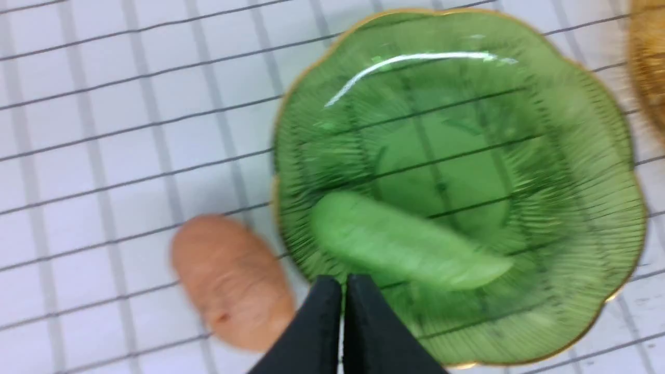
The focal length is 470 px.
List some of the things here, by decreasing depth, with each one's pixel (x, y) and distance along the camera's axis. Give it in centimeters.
- green glass bowl: [471, 123], 35.9 cm
- green toy cucumber: [369, 234], 28.9 cm
- brown toy potato: [243, 293], 26.5 cm

